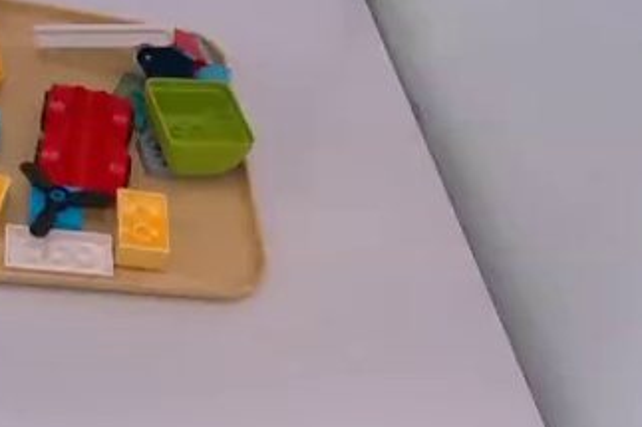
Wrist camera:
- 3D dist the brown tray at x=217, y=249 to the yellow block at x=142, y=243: 6.4 centimeters
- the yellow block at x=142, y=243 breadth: 3.1 centimeters
